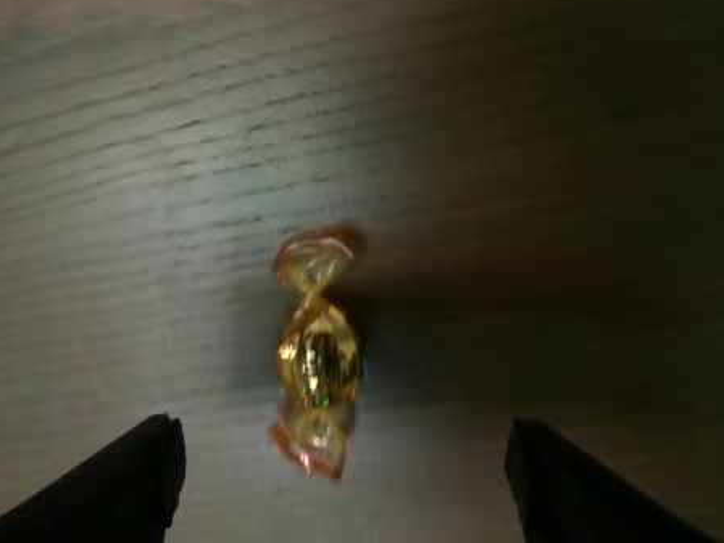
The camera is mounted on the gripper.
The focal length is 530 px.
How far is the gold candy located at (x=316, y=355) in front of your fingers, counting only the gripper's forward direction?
About 2.1cm.
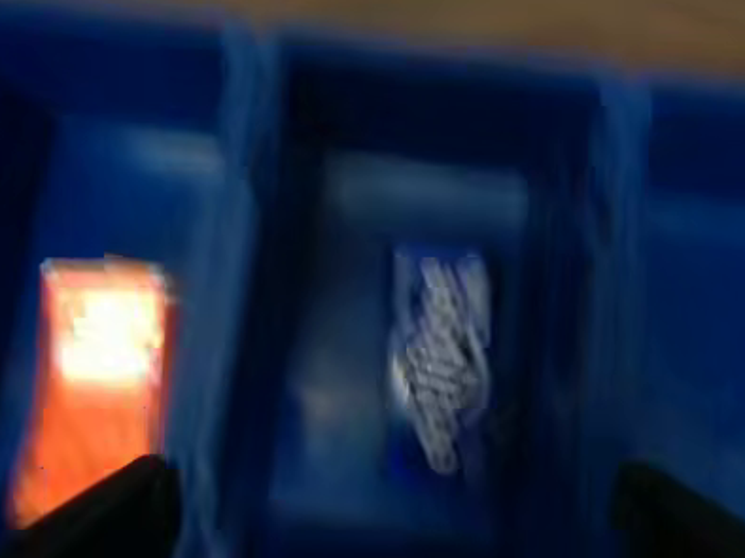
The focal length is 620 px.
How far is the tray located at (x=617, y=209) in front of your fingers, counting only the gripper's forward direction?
About 8.7cm.
